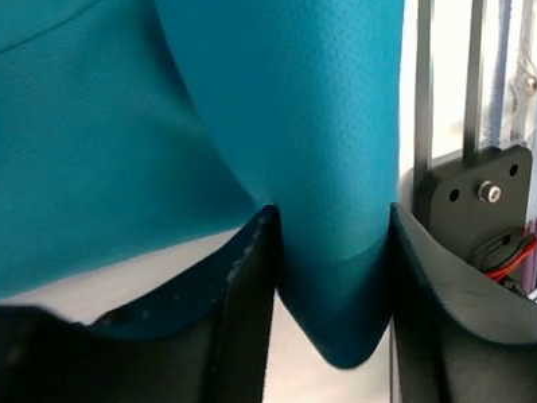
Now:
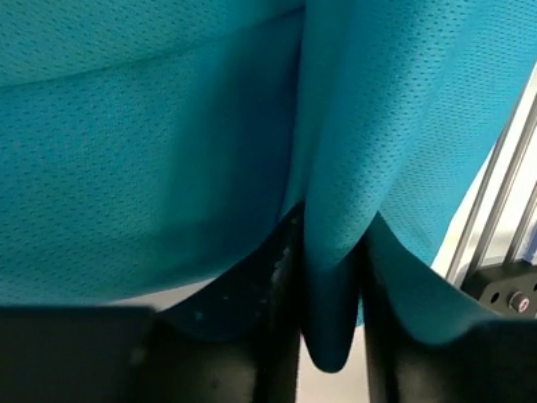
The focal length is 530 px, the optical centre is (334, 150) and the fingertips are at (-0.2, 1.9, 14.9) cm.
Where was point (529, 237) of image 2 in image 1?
[489, 122]
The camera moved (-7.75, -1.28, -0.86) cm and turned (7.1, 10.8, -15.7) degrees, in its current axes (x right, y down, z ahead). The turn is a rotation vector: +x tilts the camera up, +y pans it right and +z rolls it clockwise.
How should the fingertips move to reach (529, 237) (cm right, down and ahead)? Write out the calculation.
Same point in image 1: (489, 122)
Lens distortion: small
With the camera's turn undone = (489, 122) rotated by (-7.1, -10.8, 15.7) degrees = (380, 215)
Disparity in x = 380 − 529 = -149 px
Pixels from centre = 380 − 334 = 46 px
Depth = (focal length × move right − pixels from centre × move ahead) / disparity = (530 × (-7.75) − 46 × (-0.86)) / (-149) = (-4107.5 − (-39.56)) / (-149) = -4067.94 / (-149) = 27.3 cm
Right of the camera = (x − centre x) × depth / focal length = (529 − 334) × 27.3 / 530 = 10.0 cm
Down from the camera = (y − centre y) × depth / focal length = (237 − 150) × 27.3 / 530 = 4.5 cm
From the fingertips = (right, down, depth) − fingertips = (10.0, 4.5, 27.3) − (-0.2, 1.9, 14.9) = (10.2, 2.6, 12.4) cm
Between the fingers? no
